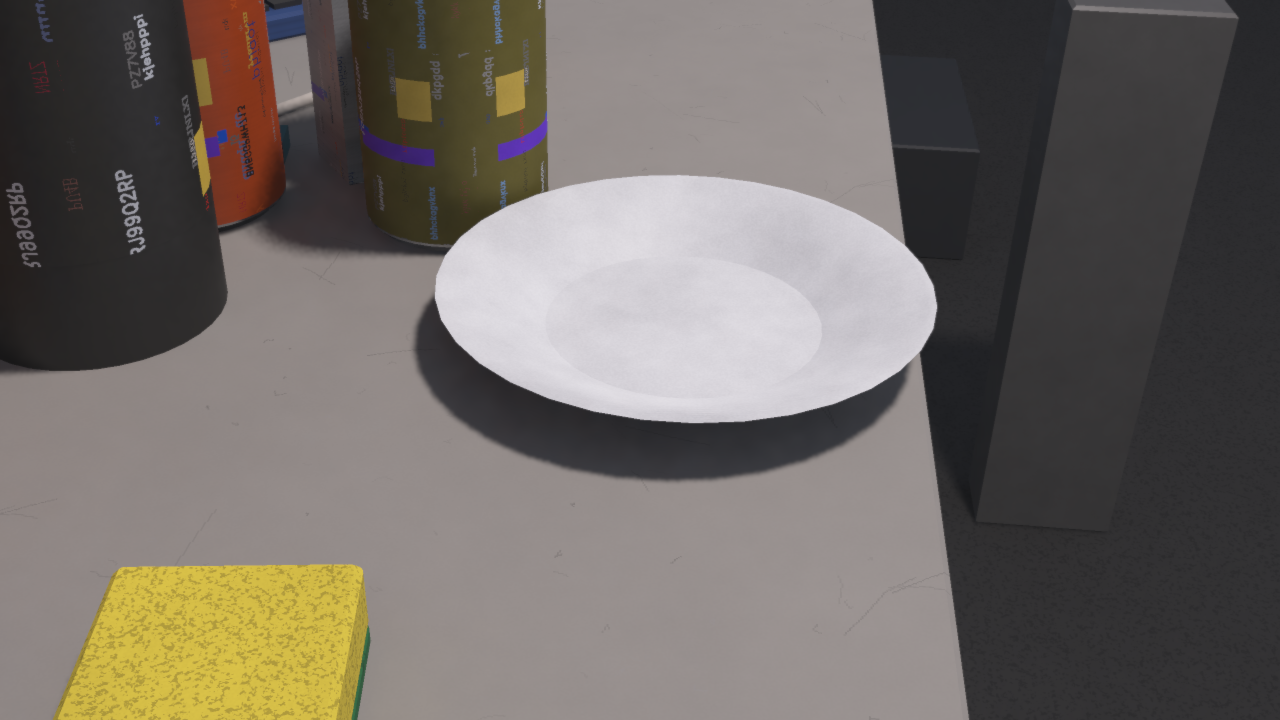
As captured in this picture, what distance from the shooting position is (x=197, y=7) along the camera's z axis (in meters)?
0.51

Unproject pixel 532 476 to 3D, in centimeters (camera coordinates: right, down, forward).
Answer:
(-3.3, 3.6, 43.2)

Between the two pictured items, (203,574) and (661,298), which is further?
(661,298)

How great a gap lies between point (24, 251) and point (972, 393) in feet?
6.16

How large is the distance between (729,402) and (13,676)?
22.1cm

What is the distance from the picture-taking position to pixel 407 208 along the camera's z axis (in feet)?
1.78

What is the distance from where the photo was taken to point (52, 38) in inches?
16.45

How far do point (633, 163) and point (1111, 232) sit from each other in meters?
1.18

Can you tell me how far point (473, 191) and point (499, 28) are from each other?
0.06 metres

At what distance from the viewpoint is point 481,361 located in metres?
0.45

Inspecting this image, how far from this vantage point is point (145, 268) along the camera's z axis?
1.537 feet

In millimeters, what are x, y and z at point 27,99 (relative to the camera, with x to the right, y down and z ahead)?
(-184, -78, 425)

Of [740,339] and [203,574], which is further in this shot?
[740,339]

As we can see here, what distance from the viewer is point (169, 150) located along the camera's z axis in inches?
18.14

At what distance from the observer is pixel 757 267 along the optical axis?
539mm

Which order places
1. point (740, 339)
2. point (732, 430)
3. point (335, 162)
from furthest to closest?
point (335, 162) > point (740, 339) > point (732, 430)

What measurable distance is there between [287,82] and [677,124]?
0.20m

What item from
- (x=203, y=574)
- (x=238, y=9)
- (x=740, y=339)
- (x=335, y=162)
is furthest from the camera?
(x=335, y=162)

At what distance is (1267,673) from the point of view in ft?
5.53

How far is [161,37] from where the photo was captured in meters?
0.45

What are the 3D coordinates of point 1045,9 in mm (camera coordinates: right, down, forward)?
(1085, -937, 3772)

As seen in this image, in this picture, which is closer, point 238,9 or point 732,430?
point 732,430

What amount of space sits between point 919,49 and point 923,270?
3129 mm
